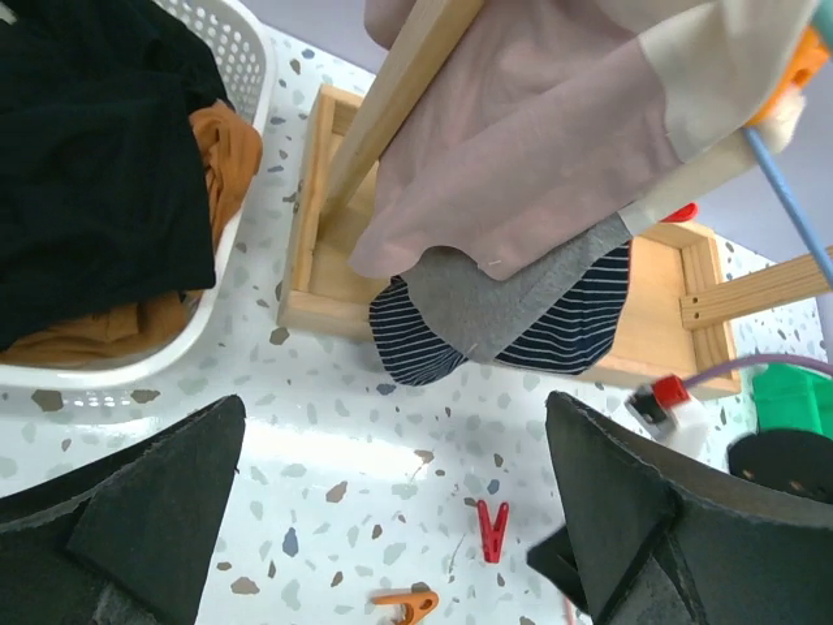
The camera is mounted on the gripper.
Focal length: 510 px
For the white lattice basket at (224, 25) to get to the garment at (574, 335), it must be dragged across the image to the right.
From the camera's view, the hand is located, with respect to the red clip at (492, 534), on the left.
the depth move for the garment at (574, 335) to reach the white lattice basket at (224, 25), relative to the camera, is farther
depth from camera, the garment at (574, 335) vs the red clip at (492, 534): closer
